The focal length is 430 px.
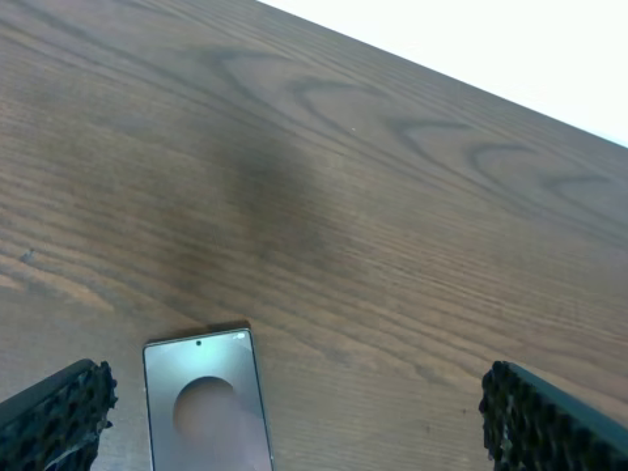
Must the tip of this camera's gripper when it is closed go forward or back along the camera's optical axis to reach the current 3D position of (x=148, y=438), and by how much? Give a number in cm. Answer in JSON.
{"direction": "forward", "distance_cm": 17.9}

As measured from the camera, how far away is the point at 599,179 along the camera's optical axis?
52.9 cm

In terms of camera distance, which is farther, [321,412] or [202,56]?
[202,56]

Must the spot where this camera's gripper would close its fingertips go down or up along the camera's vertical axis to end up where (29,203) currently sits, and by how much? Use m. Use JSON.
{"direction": "up", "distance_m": 0.057}

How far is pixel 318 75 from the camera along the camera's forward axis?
44.0cm

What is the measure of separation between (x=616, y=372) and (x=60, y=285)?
505 millimetres

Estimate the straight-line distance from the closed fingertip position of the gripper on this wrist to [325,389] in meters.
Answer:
0.245

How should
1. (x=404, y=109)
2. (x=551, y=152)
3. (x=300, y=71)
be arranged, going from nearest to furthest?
(x=300, y=71) < (x=404, y=109) < (x=551, y=152)

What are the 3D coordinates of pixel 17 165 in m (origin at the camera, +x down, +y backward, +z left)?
(-0.053, -0.308, 0.222)

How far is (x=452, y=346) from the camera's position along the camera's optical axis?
375mm

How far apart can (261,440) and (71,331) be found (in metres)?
0.149

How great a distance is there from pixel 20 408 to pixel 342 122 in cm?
39.2

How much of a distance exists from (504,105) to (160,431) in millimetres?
502

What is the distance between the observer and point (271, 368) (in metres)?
0.317

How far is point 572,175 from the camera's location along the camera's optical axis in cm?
51.4

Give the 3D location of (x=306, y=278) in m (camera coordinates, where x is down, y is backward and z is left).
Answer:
(0.035, -0.353, 0.006)

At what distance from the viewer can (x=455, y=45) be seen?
47.0cm

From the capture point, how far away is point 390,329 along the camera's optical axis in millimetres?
361

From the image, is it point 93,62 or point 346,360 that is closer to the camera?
point 346,360

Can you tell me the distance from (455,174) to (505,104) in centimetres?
14.5

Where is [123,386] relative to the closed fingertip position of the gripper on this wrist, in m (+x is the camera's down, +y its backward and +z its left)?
(0.068, -0.185, 0.124)

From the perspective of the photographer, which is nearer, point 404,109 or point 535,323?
point 535,323

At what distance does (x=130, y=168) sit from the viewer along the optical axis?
1.105ft

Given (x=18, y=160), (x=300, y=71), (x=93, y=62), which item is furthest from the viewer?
(x=300, y=71)

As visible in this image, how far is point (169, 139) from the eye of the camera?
358 mm

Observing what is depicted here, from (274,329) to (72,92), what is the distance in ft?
0.842

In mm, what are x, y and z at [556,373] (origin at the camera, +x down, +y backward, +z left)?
(129, -401, -226)
